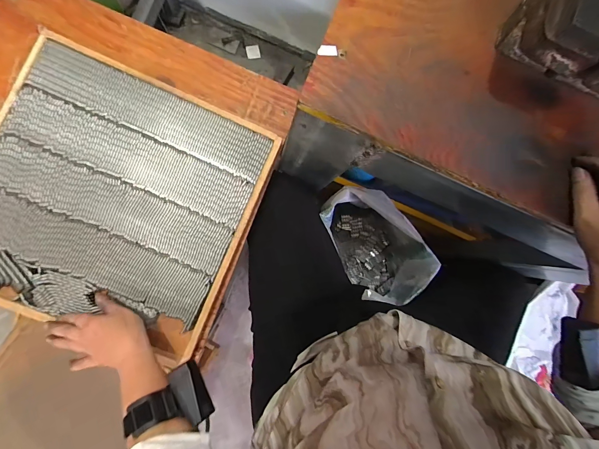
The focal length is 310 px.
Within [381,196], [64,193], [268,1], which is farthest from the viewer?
[268,1]

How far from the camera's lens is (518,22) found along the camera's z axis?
308 millimetres

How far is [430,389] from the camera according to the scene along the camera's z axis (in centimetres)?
26.6

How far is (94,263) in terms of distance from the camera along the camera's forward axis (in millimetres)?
461

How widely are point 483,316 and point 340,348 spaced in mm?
438

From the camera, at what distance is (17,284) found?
454 mm

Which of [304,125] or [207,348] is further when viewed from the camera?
[207,348]

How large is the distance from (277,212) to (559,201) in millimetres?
430

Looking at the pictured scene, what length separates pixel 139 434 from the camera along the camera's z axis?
34.8cm

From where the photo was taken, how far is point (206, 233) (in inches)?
19.16

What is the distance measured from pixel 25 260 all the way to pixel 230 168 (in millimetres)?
327

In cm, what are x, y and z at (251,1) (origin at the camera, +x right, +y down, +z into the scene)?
(-15.0, -69.3, 95.7)

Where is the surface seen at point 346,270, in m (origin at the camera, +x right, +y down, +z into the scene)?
(0.130, 0.126, 0.843)

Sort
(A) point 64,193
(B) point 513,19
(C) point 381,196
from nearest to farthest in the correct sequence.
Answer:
1. (B) point 513,19
2. (A) point 64,193
3. (C) point 381,196

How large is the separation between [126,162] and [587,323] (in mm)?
625

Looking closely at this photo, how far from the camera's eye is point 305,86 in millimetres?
313

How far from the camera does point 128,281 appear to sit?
0.466m

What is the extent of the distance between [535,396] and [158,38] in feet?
2.272

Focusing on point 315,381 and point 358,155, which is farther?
point 358,155

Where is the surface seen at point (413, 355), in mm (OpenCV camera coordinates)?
(125, 144, 338)

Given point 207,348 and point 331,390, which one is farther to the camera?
point 207,348

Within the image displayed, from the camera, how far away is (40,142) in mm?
460

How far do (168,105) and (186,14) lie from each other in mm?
799
